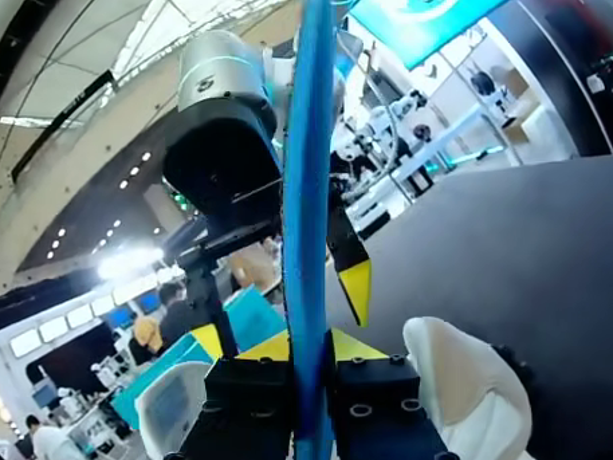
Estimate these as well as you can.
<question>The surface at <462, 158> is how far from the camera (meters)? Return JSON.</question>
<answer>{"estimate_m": 4.07}</answer>
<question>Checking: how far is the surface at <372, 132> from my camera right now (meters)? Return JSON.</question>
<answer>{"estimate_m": 2.69}</answer>
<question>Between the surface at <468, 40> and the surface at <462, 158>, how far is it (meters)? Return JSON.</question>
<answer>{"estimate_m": 2.12}</answer>
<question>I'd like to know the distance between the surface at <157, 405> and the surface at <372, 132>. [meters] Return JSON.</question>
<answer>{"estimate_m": 2.90}</answer>
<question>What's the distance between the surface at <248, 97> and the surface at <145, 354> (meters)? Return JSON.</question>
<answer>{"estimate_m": 5.02}</answer>
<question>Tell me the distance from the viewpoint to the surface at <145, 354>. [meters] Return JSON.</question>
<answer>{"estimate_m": 3.87}</answer>
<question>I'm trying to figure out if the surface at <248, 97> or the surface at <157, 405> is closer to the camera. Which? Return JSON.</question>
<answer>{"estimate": "surface at <157, 405>"}</answer>
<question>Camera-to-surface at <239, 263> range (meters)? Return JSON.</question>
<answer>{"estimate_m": 2.12}</answer>
